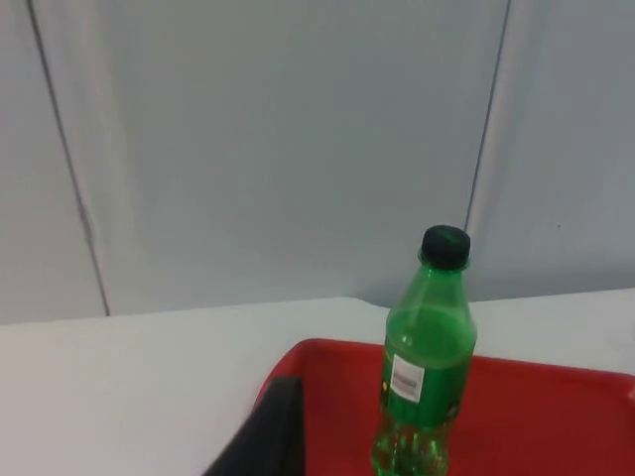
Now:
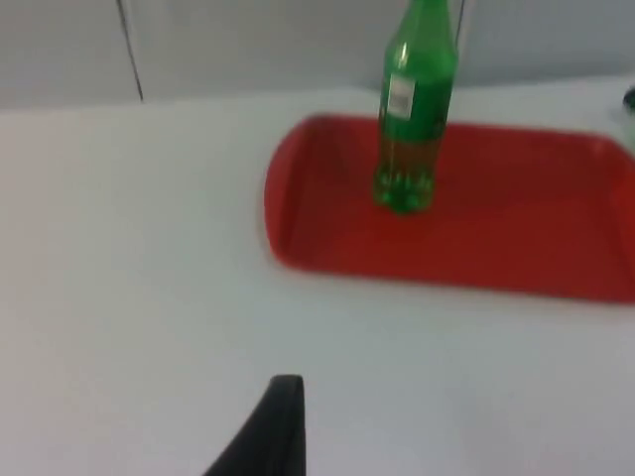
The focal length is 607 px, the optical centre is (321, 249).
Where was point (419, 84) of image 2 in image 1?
[429, 369]
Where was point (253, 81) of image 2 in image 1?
[237, 294]
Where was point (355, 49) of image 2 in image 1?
[351, 261]
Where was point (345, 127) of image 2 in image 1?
[340, 358]
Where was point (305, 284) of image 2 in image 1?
out of view
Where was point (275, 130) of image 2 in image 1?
[259, 359]
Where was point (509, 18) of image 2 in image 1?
[520, 229]
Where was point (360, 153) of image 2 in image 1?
[357, 395]
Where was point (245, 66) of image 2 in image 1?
[228, 280]
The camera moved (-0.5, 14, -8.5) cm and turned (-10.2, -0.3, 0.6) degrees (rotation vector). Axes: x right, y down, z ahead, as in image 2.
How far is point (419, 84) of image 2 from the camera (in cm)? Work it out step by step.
In image 1: (429, 369)
Lens distortion: small
Without the rotation = (429, 369) rotated by (10.2, 0.3, -0.6) degrees = (431, 258)
Shift in y = 258 - 84 = 174 px
Pixels from centre = 258 - 249 = 9 px
Depth = (focal length · move down - pixels from centre · move ahead) / shift = (607 · 14 - 9 · (-8.5)) / 174 = (8498 - (-76.5)) / 174 = 8574.5 / 174 = 49.3 cm
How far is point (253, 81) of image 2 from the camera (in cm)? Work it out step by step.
In image 1: (237, 294)
Lens distortion: small
Without the rotation = (237, 294) rotated by (10.2, 0.3, -0.6) degrees = (240, 187)
Shift in y = 187 - 81 = 106 px
Pixels from centre = 187 - 249 = -62 px
Depth = (focal length · move down - pixels from centre · move ahead) / shift = (607 · 14 - (-62) · (-8.5)) / 106 = (8498 - 527) / 106 = 7971 / 106 = 75.2 cm
